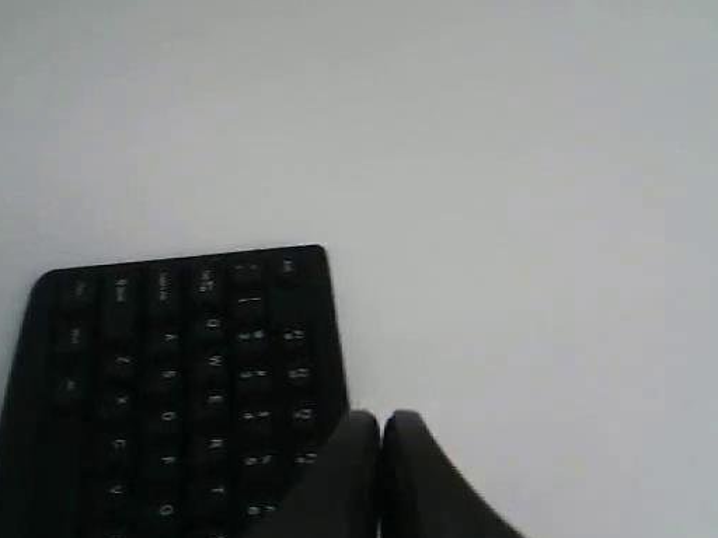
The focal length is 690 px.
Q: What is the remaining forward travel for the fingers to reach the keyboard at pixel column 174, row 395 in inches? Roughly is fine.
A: 6 in
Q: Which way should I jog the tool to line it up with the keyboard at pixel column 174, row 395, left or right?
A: left
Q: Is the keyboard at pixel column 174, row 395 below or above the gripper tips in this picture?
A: above
